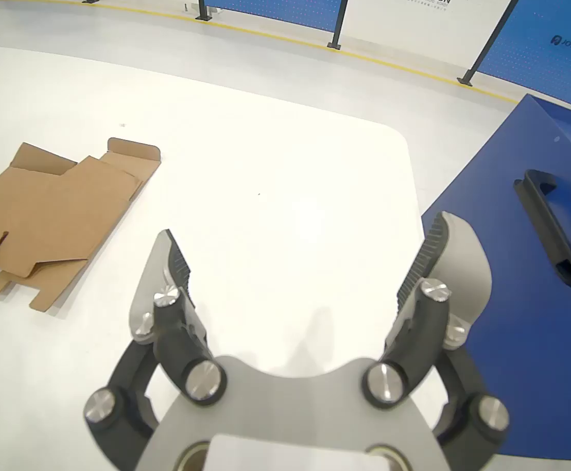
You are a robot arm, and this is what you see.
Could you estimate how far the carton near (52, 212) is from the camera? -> It's 0.268 m away.
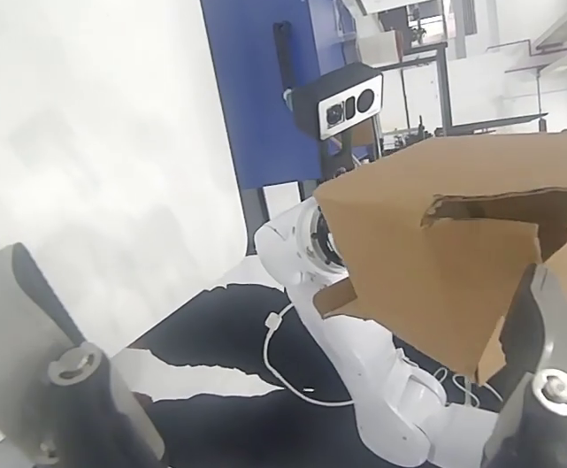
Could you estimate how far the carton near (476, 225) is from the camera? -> It's 0.134 m away.
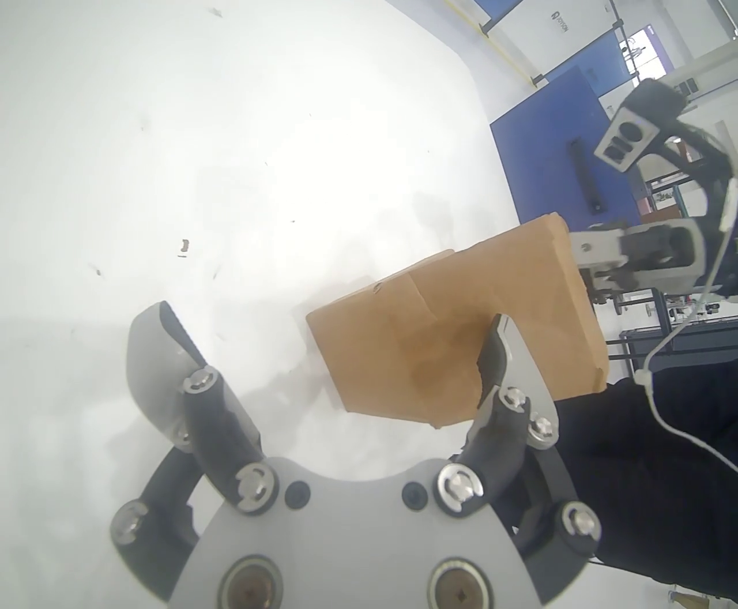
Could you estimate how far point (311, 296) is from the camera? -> It's 0.206 m away.
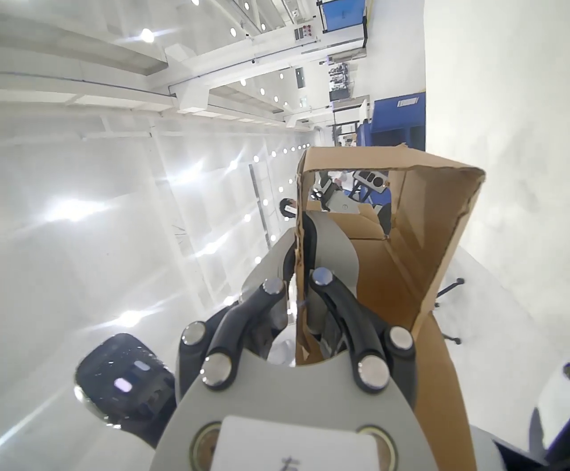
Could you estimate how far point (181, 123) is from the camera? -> It's 4.098 m away.
